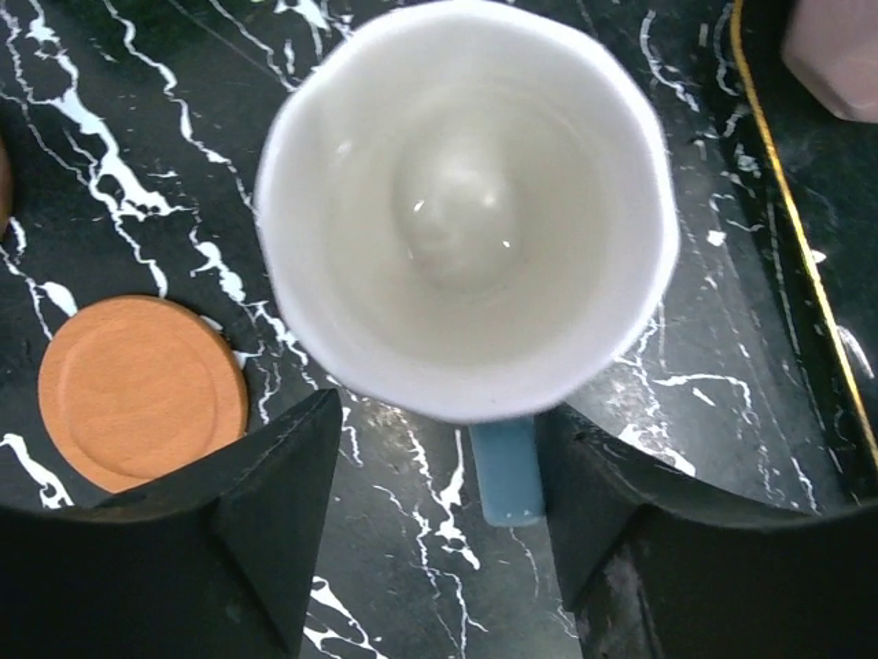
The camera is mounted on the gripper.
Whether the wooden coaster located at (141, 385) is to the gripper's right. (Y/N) N.
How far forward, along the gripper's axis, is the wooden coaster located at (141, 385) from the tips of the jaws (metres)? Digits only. 0.05
